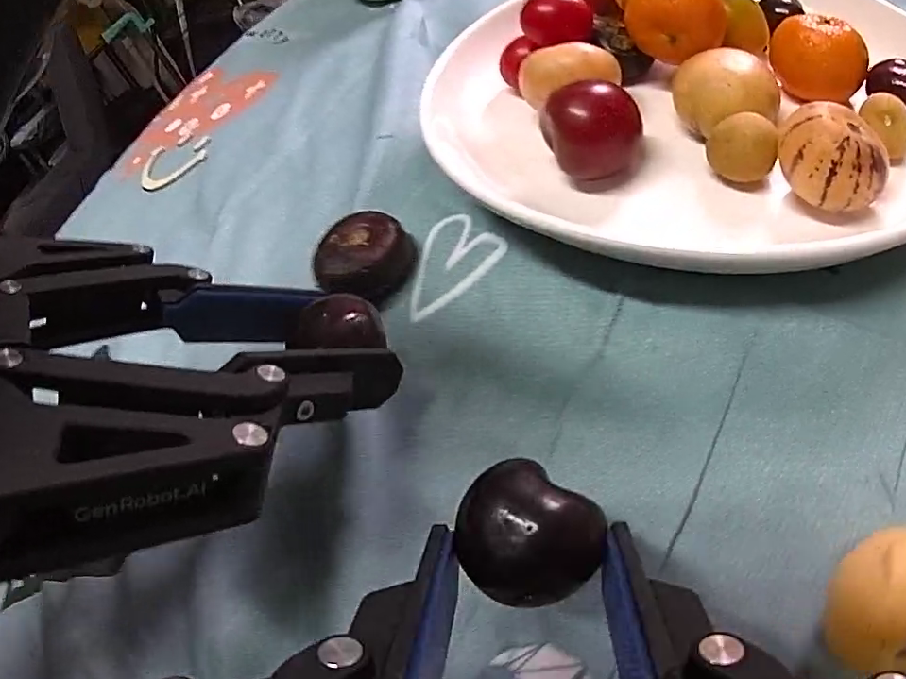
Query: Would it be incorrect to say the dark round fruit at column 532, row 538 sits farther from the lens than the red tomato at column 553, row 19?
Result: yes
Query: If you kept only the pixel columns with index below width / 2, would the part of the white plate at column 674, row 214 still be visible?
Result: no
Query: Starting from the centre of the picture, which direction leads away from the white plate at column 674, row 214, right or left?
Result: left
